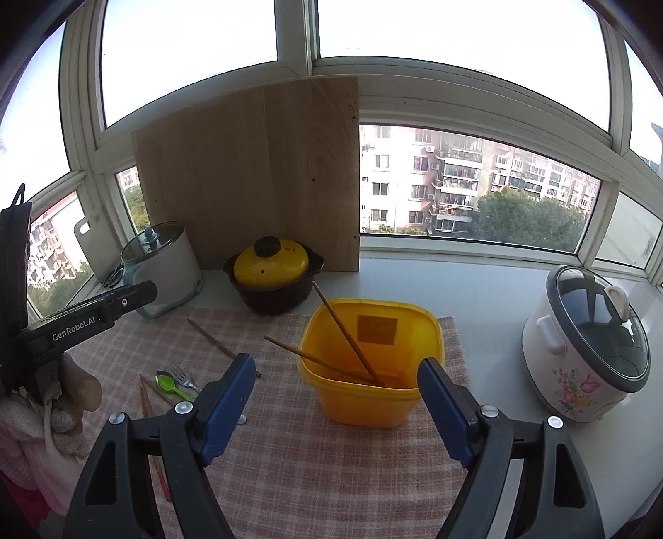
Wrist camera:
From the viewpoint of this photo, point (146, 411) is 0.312 metres away.
The camera depth at point (295, 288) is 0.445 metres.
Along the camera's viewing axis, point (286, 156) is 0.440 metres out.
distance from point (531, 151) to point (286, 156) is roughly 0.583 metres
In the depth comparison of point (274, 183) and point (369, 175), the closer one is point (274, 183).
The camera is separated from point (531, 151) by 0.419 metres.
Point (163, 218) lies at roughly 0.538 metres from the camera.
